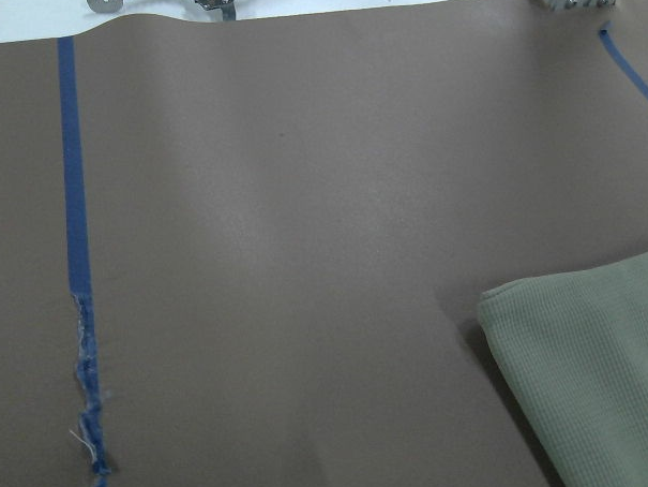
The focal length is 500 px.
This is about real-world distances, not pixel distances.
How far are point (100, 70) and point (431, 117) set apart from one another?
0.217 metres

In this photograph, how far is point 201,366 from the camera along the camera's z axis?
0.743 feet

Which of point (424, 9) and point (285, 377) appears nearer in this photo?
point (285, 377)

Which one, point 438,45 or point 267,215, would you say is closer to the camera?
point 267,215

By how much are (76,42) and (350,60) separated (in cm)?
18.5

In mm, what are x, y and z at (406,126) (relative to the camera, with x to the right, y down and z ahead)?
(53, -76, 323)

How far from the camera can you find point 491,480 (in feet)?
0.701

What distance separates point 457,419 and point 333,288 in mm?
85

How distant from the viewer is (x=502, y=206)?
0.296 meters

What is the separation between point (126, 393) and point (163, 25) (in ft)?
0.829

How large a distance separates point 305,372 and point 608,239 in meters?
0.195

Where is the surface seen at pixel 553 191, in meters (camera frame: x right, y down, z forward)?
(0.140, -0.032, 0.307)

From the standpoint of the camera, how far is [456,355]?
243 mm

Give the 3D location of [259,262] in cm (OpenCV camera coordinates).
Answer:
(-3.3, 1.0, 25.9)

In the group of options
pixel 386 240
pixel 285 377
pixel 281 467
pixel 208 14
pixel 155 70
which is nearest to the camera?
pixel 281 467

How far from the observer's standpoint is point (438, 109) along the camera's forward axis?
1.098ft

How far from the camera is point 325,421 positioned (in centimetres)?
22.0

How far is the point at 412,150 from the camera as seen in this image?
312 millimetres

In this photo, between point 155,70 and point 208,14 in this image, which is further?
point 208,14

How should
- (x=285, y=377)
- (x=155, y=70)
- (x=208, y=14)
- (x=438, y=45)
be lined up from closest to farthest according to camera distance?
(x=285, y=377) < (x=155, y=70) < (x=438, y=45) < (x=208, y=14)

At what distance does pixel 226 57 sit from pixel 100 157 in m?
0.114

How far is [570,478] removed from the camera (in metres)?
0.216

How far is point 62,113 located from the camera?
0.975 feet
